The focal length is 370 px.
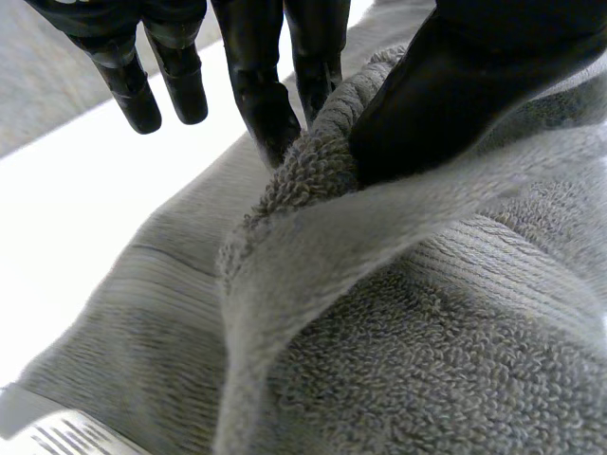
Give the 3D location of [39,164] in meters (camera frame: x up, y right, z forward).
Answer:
(0.080, -0.320, 0.445)

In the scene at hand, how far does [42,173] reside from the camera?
414mm

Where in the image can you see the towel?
[427,361]

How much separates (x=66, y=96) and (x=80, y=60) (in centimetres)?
5.8

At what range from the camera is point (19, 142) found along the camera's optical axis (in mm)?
519

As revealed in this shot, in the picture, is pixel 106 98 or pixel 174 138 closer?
pixel 174 138

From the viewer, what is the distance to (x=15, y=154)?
503mm

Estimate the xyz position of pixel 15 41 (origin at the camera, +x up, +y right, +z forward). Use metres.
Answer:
(0.253, -0.385, 0.493)

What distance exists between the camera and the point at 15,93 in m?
0.51

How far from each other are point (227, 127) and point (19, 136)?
1.172 feet

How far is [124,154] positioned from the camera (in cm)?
38.9

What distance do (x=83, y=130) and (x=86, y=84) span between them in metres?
0.12

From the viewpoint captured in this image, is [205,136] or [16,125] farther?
[16,125]

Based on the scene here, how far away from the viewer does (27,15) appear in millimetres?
497

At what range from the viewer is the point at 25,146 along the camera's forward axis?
0.52 metres

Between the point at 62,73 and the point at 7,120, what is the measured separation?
0.10 meters

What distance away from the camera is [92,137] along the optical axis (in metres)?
0.47
